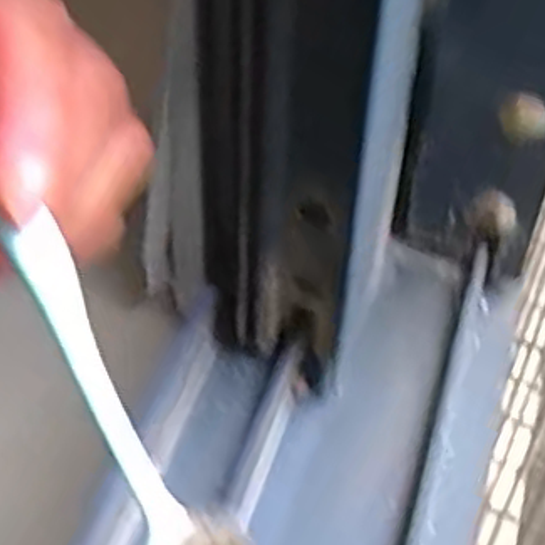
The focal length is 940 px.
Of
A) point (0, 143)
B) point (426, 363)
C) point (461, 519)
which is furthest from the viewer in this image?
point (426, 363)

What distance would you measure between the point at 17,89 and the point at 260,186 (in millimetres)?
71

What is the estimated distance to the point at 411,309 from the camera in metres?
0.289

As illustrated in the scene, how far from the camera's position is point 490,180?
273 mm

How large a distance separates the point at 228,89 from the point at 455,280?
0.114 metres

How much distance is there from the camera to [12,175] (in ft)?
0.519

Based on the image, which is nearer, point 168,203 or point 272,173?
point 272,173

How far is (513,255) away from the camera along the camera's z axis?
28.9 centimetres

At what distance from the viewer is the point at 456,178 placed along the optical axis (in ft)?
0.903

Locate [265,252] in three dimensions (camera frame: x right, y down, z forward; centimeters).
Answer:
(-0.2, -0.5, 22.3)

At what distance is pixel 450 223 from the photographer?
0.288m

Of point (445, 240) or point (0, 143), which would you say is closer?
point (0, 143)

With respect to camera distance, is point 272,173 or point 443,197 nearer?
point 272,173

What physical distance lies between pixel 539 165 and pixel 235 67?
10.1cm

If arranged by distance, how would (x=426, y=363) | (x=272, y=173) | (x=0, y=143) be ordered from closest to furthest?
(x=0, y=143)
(x=272, y=173)
(x=426, y=363)

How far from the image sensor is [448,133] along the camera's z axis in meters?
0.264

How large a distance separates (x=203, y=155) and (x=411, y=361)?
90 millimetres

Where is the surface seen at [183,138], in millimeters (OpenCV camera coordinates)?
(-22, -34, 233)

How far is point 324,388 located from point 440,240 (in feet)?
0.221

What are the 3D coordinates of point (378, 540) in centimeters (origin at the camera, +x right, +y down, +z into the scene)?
(2.6, 6.6, 23.7)

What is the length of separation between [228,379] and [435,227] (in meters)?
0.082

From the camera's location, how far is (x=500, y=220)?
0.923 ft

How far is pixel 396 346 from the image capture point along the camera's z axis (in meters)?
0.280
